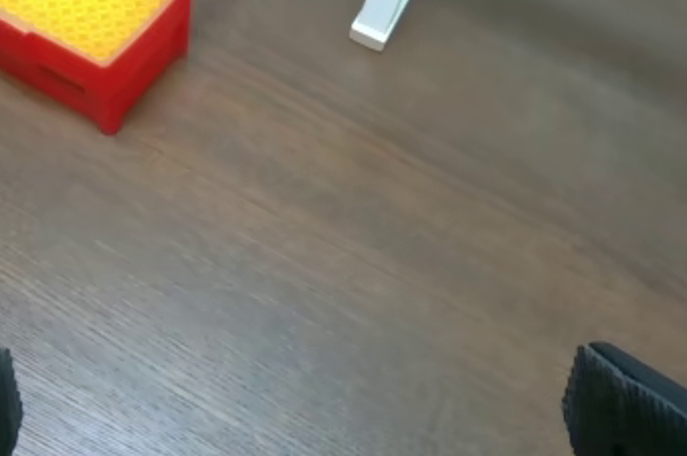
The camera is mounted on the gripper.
The red box seen at column 100, row 87 lies at roughly 342 mm from the camera.
With respect to the gripper tips, the lateral displacement of the red box seen at column 100, row 87 is 104 mm to the left.
